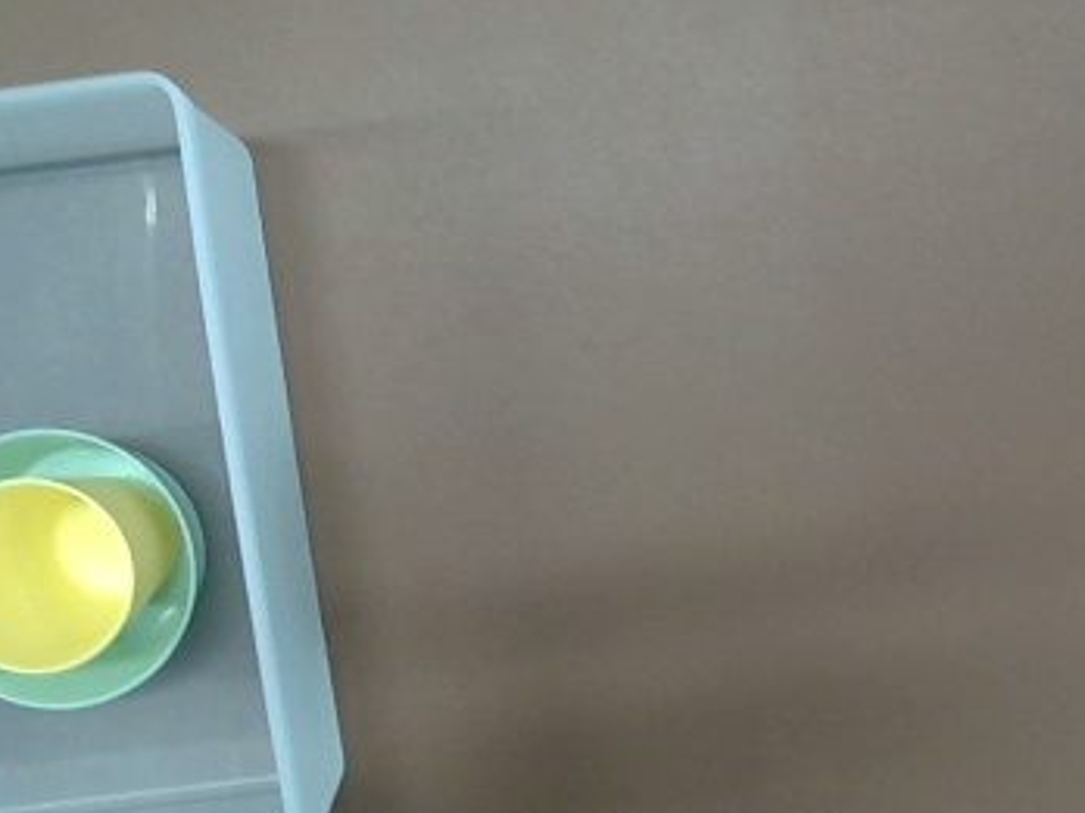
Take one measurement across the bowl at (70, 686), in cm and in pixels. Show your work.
Physical size ≈ 11.8 cm
Opposite edges: (54, 431), (54, 708)
Apparent size = 708 − 431 = 277 px
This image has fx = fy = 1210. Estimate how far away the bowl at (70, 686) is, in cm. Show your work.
Distance from the camera = focal length × physical size / apparent size = 1210 × 11.8 / 277 = 51.5 cm
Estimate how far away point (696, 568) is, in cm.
56.1
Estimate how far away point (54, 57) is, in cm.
52.7
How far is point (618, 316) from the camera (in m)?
0.547
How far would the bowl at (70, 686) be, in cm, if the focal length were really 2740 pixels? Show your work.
Distance from the camera = focal length × physical size / apparent size = 2740 × 11.8 / 277 = 116.7 cm
